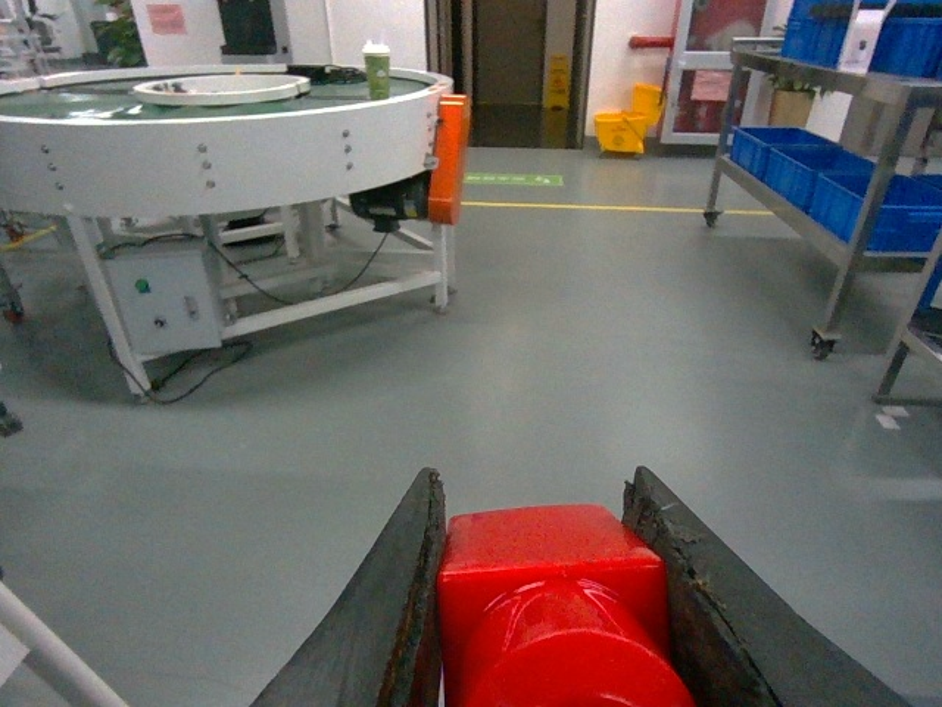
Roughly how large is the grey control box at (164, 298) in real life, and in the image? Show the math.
Actual size: about 33.3 cm
Edges: (157, 242), (171, 351)
Size in pixels = sqrt((171 - 157)^2 + (351 - 242)^2) = 110 px
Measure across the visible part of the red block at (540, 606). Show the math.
Actual size: about 3.1 cm
Edges: (439, 606), (666, 606)
Size in pixels = 666 - 439 = 227 px
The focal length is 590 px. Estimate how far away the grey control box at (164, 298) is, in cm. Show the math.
Depth = focal length * actual size / size in pixels = 590 * 33.3 / 110 = 178.6 cm
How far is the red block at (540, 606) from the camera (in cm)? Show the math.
Depth = focal length * actual size / size in pixels = 590 * 3.1 / 227 = 8.1 cm
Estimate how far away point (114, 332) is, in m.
1.754
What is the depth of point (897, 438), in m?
1.747
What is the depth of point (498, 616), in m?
0.075
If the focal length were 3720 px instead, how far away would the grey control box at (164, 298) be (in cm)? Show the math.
Depth = focal length * actual size / size in pixels = 3720 * 33.3 / 110 = 1126.1 cm
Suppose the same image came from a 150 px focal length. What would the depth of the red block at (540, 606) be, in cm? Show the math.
Depth = focal length * actual size / size in pixels = 150 * 3.1 / 227 = 2.0 cm
